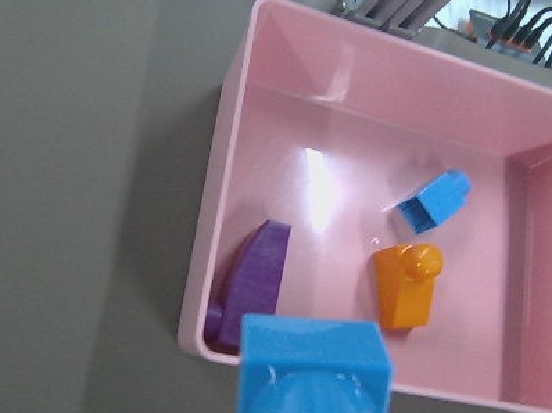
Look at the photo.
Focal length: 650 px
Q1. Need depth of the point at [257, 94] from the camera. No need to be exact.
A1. Depth: 54 cm.

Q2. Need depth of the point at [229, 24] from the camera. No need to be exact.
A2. Depth: 55 cm.

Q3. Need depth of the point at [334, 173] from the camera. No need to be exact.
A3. Depth: 54 cm.

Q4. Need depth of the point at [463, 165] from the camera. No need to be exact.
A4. Depth: 59 cm.

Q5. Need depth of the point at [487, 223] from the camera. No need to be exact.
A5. Depth: 59 cm.

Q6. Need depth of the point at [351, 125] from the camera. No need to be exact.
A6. Depth: 56 cm.

